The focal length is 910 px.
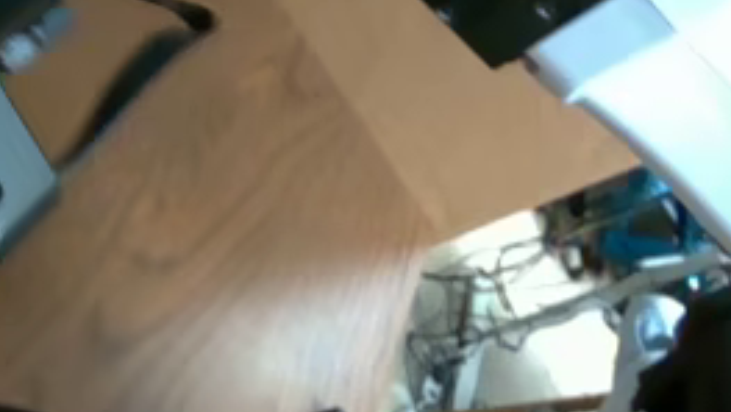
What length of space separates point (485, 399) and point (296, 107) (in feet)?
6.943

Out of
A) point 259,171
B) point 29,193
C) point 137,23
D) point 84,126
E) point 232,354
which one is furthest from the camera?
point 259,171

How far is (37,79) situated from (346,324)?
0.351 m

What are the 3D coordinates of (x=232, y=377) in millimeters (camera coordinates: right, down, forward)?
(-99, 125, 652)

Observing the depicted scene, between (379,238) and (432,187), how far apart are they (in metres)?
0.118

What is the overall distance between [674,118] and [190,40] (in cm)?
61.0

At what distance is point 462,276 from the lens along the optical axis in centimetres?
307.8

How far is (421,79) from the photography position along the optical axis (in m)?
0.942

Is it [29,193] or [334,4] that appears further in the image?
[334,4]

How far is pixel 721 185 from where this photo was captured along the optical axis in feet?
0.670

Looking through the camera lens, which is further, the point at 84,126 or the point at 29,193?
the point at 84,126

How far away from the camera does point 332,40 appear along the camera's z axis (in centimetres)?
94.2

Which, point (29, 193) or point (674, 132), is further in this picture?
point (674, 132)

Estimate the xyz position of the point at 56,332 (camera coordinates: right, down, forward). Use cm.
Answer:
(-18.8, 7.7, 53.1)

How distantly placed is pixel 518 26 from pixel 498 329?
9.400 ft

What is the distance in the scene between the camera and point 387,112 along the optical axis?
0.971 m

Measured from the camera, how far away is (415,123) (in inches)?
38.19

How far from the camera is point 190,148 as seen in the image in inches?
28.00

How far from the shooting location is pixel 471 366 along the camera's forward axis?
112.46 inches

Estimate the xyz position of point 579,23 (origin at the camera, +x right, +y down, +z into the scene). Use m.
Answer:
(0.037, -0.032, 0.166)

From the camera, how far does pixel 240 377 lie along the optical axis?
66.1cm

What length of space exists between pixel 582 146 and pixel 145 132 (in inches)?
18.51

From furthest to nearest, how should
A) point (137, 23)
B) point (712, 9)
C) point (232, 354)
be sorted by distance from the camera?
point (137, 23) > point (232, 354) > point (712, 9)
